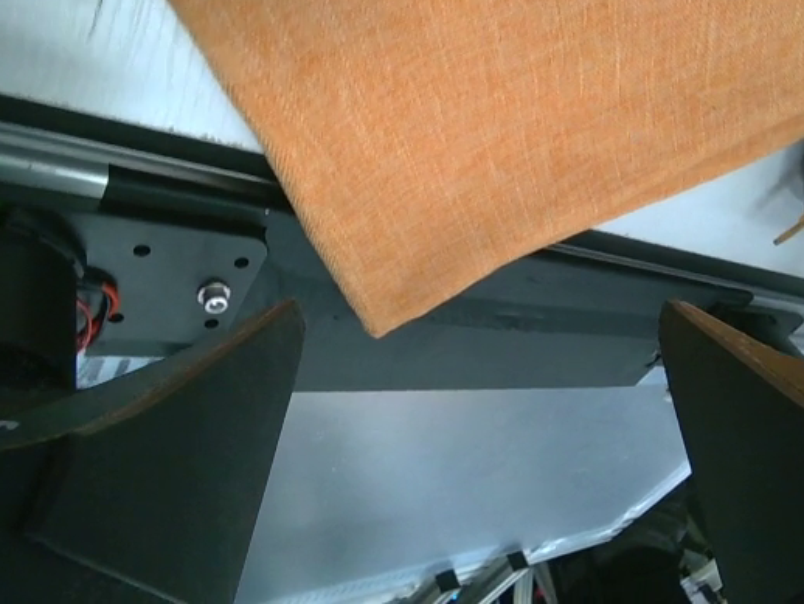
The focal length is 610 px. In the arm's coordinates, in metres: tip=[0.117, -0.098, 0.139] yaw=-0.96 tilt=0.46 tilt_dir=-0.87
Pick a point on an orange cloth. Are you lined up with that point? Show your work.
Orange cloth: pixel (478, 56)
Where the gripper would land: (340, 72)
Error right in the picture ≈ 0.057 m
Error up in the picture ≈ -0.011 m, after correcting for the viewing angle (in raw pixels, the point is above the landing spot)
Picture right, in the arm's axes = (cos(yaw), sin(yaw)) = (cos(-0.96), sin(-0.96)) = (0.574, -0.819)
Picture up, in the arm's axes = (-sin(yaw), cos(yaw)) = (0.819, 0.574)
Move = error right × picture right + error up × picture up = 0.057 × (0.574, -0.819) + (-0.011) × (0.819, 0.574) = (0.024, -0.053) m
New position = tip + move = (0.117, -0.098) + (0.024, -0.053) = (0.141, -0.151) m
Distance to move = √(0.024² + (-0.053)²) = 0.058 m
Lined up (within 0.02 m)? 0.058 ≥ 0.02, so no
